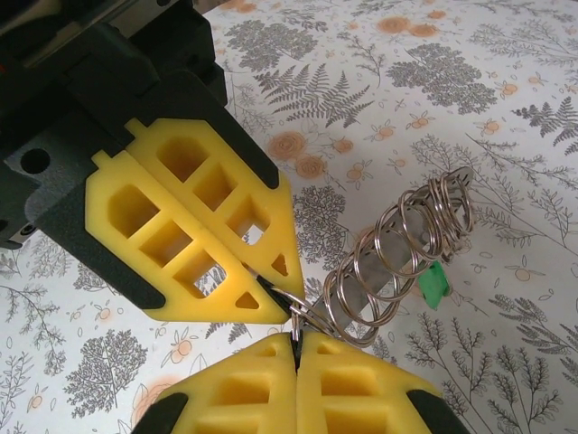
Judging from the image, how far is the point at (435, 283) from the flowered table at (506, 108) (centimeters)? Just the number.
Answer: 21.1
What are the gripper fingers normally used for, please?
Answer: Grasping and holding objects.
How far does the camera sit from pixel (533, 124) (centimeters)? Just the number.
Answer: 31.6
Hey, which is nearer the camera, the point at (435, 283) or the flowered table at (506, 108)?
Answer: point at (435, 283)
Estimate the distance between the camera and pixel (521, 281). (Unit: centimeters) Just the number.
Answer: 24.0
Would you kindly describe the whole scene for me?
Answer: Yellow and black gripper fingers reach in from the left and the bottom, with their tips meeting around one end of a shiny object made of looped metal wire. There is a grey piece along the wire loops and a small green piece beside them. Everything is above a pale surface printed with plants and flowers in grey and orange.
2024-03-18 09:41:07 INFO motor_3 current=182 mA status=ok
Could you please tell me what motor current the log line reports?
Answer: 182 mA
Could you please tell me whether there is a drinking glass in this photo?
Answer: No, there isn't one.
